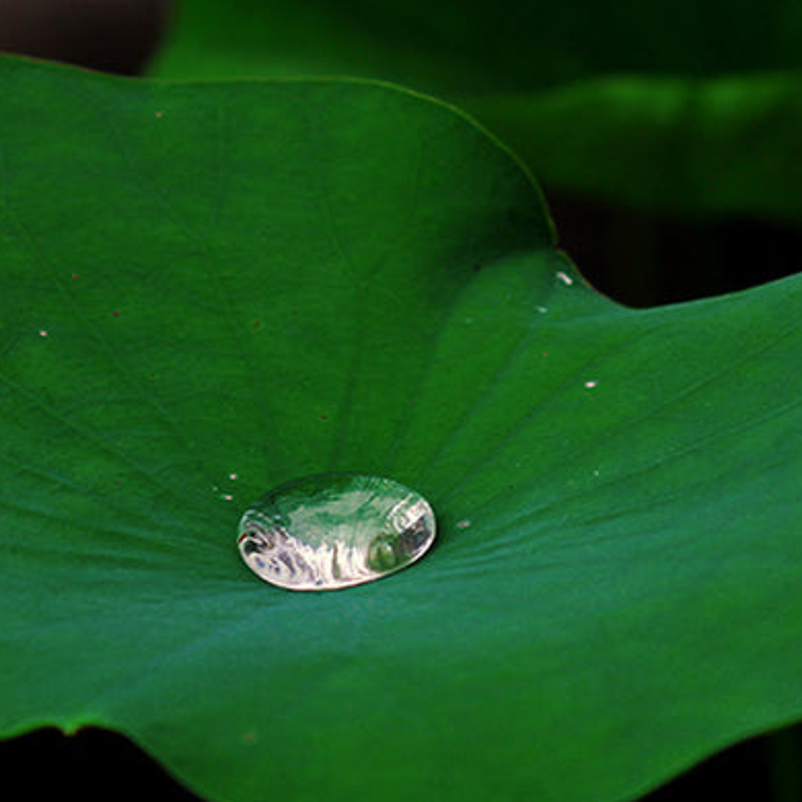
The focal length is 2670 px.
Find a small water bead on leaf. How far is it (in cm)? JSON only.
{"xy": [334, 531], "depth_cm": 51.7}
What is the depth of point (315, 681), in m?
0.461
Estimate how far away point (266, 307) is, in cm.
58.9
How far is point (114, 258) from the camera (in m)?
0.593
